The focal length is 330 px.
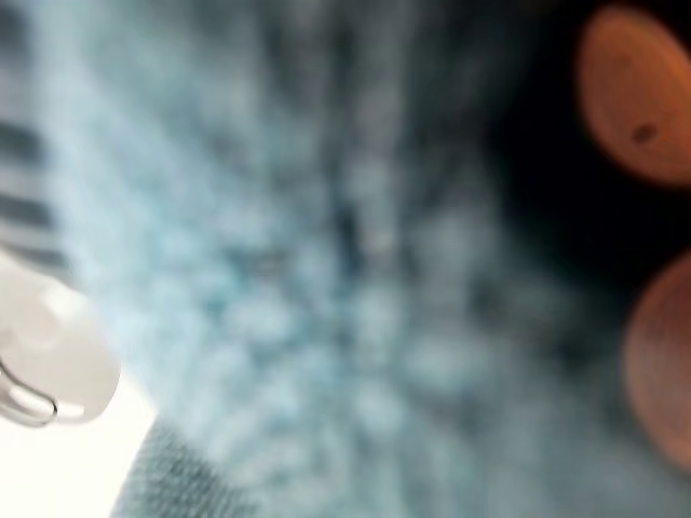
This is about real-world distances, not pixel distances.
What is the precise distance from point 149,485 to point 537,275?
0.290 feet

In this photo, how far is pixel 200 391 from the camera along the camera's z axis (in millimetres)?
69

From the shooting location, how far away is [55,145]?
72 millimetres

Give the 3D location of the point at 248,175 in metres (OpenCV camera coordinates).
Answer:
(-0.017, -0.018, 0.061)

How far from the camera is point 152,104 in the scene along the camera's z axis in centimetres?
6.3

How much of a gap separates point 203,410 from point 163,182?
0.048m

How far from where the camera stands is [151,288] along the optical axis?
7.6 cm

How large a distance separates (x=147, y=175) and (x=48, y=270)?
0.048m

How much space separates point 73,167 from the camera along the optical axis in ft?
0.241

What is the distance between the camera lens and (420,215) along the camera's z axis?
5.8 cm

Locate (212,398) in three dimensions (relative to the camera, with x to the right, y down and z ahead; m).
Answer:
(-0.026, 0.027, 0.068)

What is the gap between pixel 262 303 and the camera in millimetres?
64

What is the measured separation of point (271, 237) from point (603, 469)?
2.59 inches

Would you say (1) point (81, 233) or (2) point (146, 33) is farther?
(1) point (81, 233)

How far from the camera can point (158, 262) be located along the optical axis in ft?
0.241

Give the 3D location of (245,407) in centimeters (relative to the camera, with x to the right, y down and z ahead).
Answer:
(-1.8, 2.7, 6.4)

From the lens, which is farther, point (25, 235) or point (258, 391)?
point (25, 235)

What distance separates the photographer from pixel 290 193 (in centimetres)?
6.1

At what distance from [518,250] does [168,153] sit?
0.068 m
